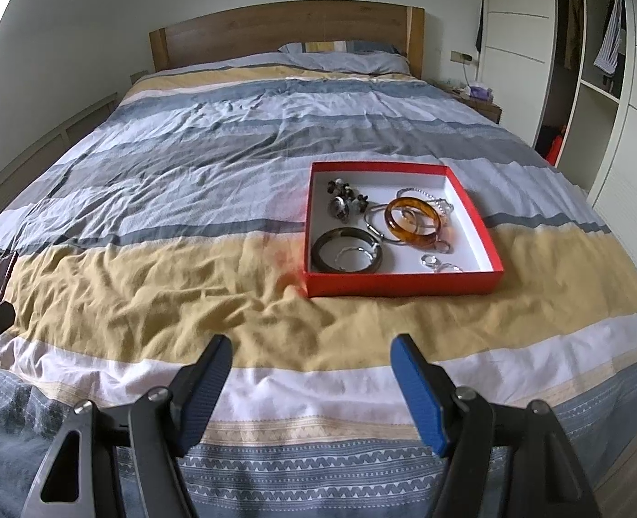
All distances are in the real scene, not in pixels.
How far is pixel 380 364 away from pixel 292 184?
294 millimetres

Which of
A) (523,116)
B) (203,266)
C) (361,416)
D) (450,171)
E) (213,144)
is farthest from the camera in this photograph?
(523,116)

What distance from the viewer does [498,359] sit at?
201mm

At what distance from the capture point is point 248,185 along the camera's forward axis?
41.1 centimetres

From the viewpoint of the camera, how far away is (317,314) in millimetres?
252

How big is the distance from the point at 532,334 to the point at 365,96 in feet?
2.911

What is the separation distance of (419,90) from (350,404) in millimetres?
1199

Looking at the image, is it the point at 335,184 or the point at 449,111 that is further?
the point at 449,111

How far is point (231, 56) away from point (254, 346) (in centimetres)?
191.1

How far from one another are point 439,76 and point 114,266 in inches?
84.72

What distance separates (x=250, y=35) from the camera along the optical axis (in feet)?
4.369

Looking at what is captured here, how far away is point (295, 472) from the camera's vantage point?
0.482 ft

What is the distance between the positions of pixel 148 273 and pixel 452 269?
346 millimetres

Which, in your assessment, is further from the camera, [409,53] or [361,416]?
[409,53]

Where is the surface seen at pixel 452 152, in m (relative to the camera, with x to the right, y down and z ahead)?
(0.271, -0.215, 0.490)

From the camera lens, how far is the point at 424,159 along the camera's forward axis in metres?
0.456

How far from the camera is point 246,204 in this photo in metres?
0.373

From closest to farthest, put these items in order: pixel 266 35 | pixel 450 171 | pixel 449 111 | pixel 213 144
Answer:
pixel 450 171
pixel 213 144
pixel 449 111
pixel 266 35

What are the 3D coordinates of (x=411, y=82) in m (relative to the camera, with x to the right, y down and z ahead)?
(0.450, -0.845, 1.091)

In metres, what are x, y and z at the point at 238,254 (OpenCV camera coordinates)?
(-0.088, -0.005, 0.300)

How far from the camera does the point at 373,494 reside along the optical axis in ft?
0.409

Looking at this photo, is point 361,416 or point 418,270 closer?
point 361,416

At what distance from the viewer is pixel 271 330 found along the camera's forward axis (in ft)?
0.780
